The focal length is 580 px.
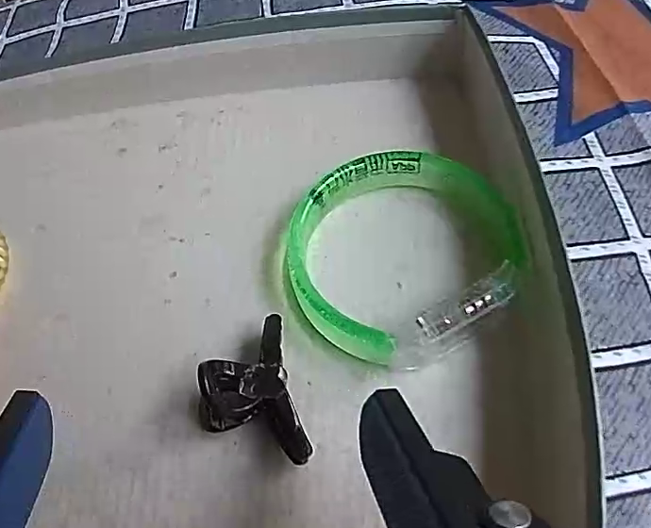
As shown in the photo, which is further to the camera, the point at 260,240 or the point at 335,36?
the point at 335,36

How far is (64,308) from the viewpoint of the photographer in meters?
0.188

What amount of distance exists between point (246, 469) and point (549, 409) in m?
0.084

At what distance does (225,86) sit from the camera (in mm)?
238

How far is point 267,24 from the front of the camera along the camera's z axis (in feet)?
0.723

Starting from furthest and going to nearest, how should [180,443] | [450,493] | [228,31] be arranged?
1. [228,31]
2. [180,443]
3. [450,493]

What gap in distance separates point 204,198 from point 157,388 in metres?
0.075

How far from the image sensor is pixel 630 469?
0.477 feet

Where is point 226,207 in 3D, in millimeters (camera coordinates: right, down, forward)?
(-35, -20, 206)

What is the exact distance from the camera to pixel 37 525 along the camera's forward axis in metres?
0.146

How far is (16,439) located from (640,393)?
167 mm

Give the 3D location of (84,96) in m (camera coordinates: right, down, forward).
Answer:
(-0.107, -0.076, 0.238)

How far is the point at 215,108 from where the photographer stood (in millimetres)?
237

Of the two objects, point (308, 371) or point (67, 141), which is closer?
point (308, 371)

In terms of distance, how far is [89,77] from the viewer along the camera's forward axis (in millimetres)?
231

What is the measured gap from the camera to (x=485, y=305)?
0.527 feet

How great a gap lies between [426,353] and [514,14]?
189 millimetres

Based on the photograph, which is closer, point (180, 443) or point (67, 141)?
point (180, 443)

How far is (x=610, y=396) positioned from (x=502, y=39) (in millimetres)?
169

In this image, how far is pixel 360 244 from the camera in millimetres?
193

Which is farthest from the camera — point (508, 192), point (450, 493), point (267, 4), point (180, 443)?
point (267, 4)

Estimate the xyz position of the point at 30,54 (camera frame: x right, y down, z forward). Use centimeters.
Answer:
(-17.0, -12.6, 29.5)

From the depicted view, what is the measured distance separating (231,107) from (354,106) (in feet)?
0.169
